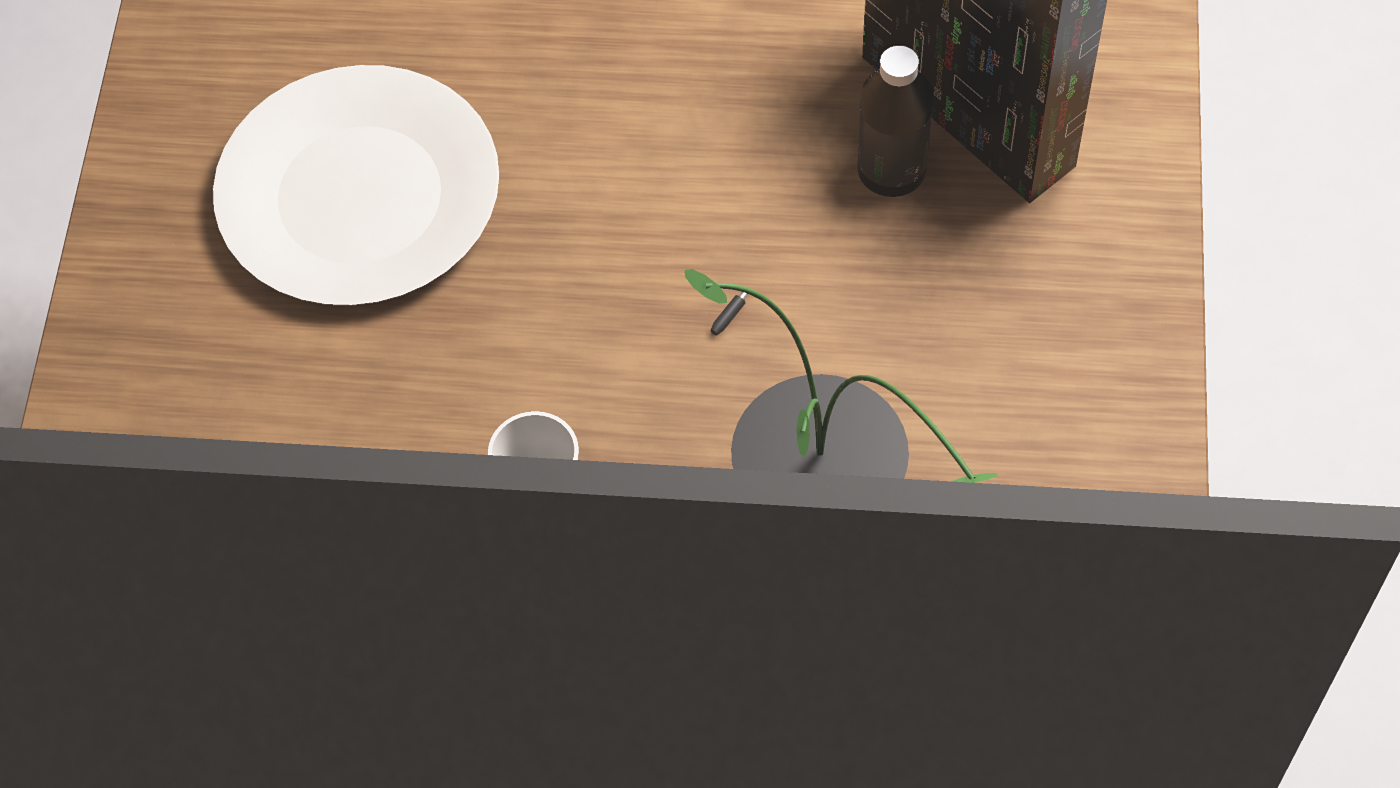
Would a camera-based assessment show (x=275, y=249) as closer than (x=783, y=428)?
No

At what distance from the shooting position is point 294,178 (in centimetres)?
210.8

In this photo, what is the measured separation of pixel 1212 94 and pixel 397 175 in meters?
1.17

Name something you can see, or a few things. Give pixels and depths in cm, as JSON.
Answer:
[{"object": "plug", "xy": [728, 313], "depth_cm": 202.5}]

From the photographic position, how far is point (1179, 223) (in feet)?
6.78

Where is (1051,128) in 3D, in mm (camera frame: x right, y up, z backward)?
(283, 213, -1997)

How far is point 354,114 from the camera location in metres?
2.13

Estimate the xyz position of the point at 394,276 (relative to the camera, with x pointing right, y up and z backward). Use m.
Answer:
(-0.252, 0.097, -2.047)

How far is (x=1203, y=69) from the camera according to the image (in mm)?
2913

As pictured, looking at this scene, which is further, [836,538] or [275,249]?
[275,249]

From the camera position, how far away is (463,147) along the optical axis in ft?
6.91

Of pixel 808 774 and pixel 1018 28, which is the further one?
pixel 1018 28

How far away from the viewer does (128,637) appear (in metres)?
1.56

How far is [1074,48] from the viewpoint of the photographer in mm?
1916

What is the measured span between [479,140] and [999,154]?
437 millimetres

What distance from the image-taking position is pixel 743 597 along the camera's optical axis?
56.28 inches

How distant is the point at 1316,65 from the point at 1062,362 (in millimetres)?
1064

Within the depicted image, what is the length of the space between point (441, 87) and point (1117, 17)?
59.1 cm
